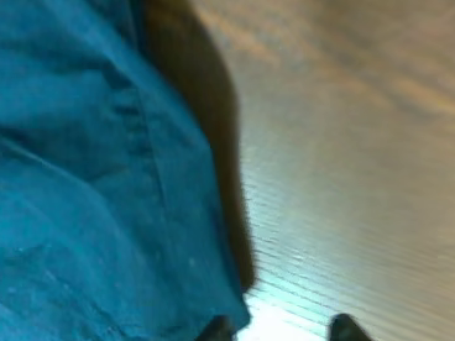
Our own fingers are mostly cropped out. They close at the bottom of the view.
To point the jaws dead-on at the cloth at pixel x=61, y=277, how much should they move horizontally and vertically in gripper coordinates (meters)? It's 0.146 metres left and 0.094 metres down.
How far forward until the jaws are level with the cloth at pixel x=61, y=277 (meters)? 0.142 metres or so.
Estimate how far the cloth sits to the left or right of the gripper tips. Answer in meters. My estimate is 0.146 metres left.
